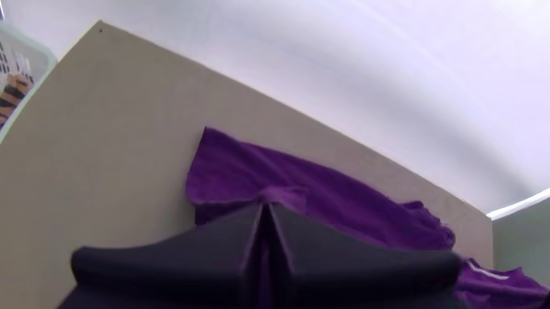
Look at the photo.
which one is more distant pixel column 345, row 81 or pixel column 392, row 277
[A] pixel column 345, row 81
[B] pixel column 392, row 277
A

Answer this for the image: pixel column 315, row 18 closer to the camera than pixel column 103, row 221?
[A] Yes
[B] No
B

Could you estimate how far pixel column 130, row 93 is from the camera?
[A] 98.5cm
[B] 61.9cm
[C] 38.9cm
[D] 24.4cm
C

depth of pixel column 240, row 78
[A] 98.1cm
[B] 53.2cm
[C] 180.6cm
B

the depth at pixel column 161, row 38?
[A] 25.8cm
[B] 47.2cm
B

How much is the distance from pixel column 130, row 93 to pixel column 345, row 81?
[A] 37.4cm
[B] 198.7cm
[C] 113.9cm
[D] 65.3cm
A

